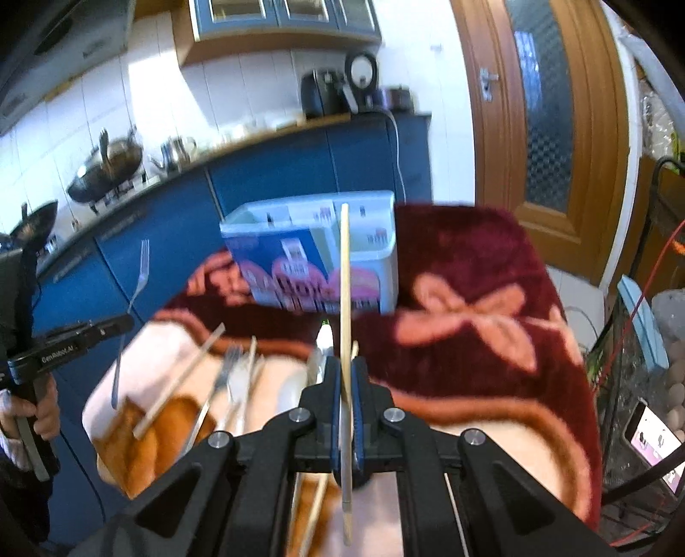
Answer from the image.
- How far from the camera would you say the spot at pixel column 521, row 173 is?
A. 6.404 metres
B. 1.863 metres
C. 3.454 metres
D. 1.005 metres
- D
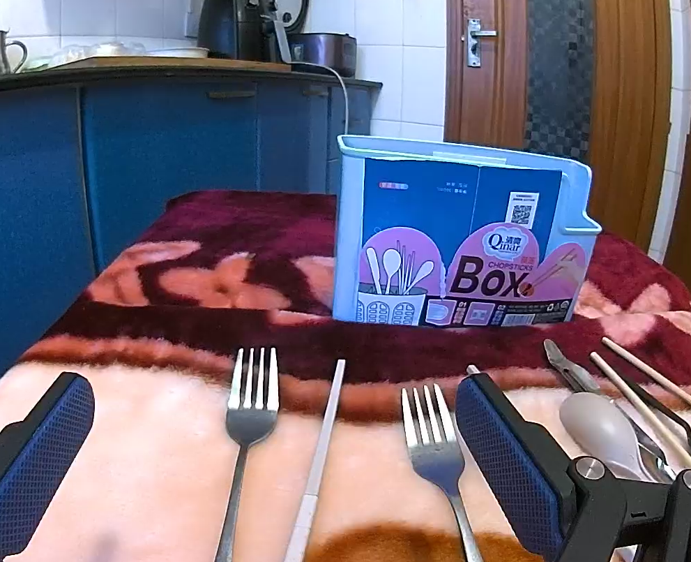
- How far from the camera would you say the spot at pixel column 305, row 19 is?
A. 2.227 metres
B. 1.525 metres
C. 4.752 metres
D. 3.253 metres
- B
